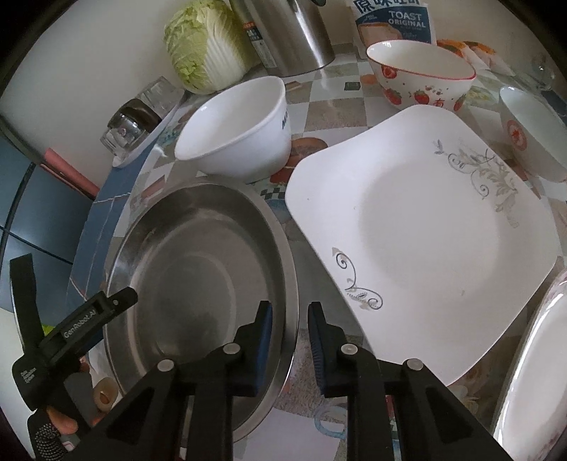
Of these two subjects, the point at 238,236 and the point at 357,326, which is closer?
the point at 357,326

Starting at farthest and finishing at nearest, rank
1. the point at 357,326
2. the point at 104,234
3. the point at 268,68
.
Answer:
the point at 104,234 → the point at 268,68 → the point at 357,326

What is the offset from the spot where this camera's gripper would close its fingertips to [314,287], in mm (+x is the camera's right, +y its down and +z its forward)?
(17, -11, 16)

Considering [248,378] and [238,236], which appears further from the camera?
[238,236]

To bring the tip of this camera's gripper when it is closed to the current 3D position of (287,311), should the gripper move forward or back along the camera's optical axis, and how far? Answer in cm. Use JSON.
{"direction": "back", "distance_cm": 1.9}

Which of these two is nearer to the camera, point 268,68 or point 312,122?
point 312,122

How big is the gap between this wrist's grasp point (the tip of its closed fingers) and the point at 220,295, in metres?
0.07

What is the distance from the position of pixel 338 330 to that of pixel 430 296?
0.227 ft

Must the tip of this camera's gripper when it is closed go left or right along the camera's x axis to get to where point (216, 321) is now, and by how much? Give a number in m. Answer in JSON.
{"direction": "left", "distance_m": 0.056}

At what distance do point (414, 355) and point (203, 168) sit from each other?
200mm

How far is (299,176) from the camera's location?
0.14 m

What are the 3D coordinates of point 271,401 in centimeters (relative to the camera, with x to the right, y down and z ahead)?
(-0.8, 8.0, 9.4)

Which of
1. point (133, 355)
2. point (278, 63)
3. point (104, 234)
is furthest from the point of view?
point (104, 234)

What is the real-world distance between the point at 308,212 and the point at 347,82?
0.725 feet

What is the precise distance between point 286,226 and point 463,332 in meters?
0.14

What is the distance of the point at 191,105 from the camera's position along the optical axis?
35.6 centimetres

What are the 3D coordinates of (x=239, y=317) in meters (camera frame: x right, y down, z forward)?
(-0.036, 0.050, 0.153)

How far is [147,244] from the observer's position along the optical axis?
0.683ft

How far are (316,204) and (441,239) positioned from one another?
89 millimetres

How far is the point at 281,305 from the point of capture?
0.14 metres

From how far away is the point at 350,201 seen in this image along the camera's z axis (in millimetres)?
146

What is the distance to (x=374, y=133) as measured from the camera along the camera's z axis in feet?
0.46

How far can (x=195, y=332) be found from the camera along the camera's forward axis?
16.0 centimetres

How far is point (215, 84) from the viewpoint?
0.970ft

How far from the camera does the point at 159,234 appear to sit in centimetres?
20.9

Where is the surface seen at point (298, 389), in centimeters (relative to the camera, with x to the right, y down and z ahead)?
(0.7, 9.2, 12.2)

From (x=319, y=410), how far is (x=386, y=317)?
0.07 m
